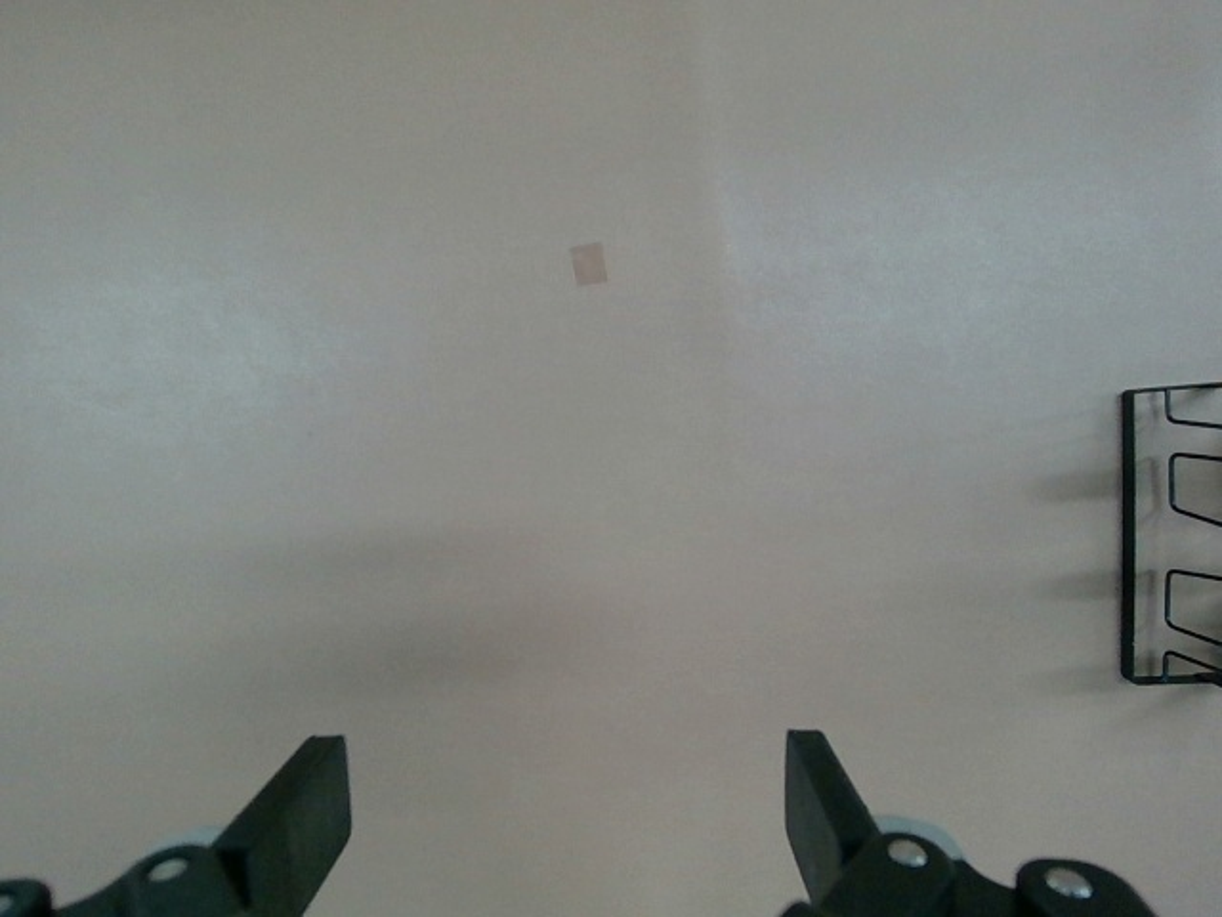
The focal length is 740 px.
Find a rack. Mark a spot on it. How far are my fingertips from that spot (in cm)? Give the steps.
Where the fingertips would meet: pixel (570, 746), depth ≈ 16.4 cm
Rack: pixel (1169, 434), depth ≈ 55.2 cm
Forward = object depth - fingertip depth = 55.2 - 16.4 = 38.8 cm
Right of the fingertips ≈ 42.6 cm
Down from the fingertips ≈ -8.6 cm
Total distance = √(forward² + right² + down²) = √(38.8² + 42.6² + (-8.6)²) = 58.3 cm
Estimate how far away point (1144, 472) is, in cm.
55.5
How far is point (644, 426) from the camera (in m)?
0.565
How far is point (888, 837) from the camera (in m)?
0.109
